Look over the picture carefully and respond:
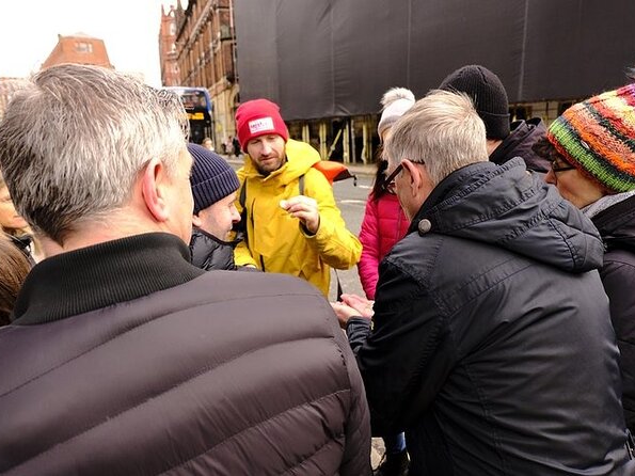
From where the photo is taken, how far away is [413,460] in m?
1.44

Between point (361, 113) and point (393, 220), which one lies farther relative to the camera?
point (361, 113)

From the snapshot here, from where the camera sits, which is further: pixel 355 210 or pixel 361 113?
pixel 361 113

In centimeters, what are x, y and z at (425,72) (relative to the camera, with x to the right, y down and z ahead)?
(391, -602, 1675)

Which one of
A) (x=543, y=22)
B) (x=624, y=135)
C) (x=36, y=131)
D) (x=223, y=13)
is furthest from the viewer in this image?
(x=223, y=13)

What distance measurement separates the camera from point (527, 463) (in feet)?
3.91

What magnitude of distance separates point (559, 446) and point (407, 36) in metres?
18.2

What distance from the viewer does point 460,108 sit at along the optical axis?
1.49 meters

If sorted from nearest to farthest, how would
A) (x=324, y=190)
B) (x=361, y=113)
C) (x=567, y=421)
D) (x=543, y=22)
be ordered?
(x=567, y=421), (x=324, y=190), (x=543, y=22), (x=361, y=113)

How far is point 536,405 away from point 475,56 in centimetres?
1553

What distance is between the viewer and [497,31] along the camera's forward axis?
547 inches

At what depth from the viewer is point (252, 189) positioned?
277 centimetres

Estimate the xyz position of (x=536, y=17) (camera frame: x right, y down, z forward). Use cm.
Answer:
(609, -614, 1288)

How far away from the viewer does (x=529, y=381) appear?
118cm

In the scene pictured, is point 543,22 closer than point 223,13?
Yes

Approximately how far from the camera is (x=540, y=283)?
47.3 inches

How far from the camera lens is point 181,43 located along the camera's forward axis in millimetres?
68109

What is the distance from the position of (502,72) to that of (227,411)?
15.3 m

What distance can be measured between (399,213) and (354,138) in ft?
68.8

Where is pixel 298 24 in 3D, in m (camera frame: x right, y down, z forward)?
(-0.94, -10.48, 22.56)

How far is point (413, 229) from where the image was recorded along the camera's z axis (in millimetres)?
1437

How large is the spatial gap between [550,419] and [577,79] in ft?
44.2

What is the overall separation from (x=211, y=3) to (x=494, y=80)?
159 ft
